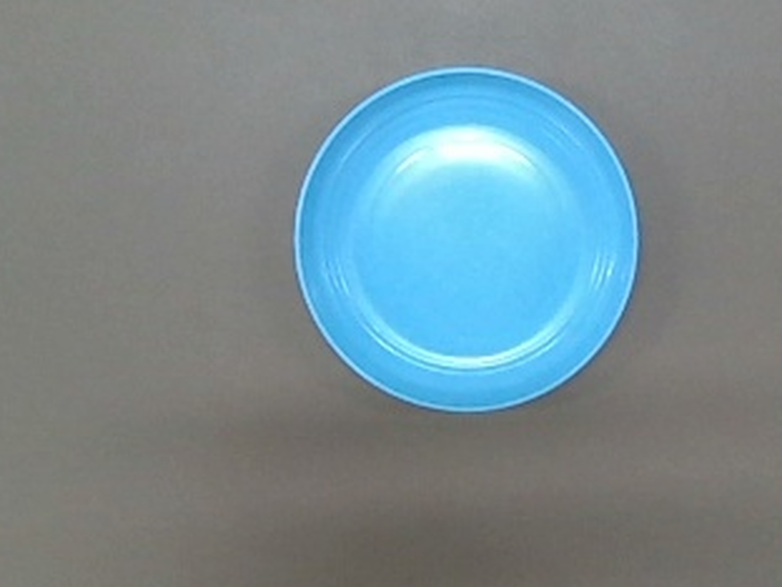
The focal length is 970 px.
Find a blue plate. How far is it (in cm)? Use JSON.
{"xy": [467, 214], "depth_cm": 57.1}
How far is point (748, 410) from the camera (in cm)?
59.5
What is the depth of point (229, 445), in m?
0.601
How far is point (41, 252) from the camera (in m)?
0.584
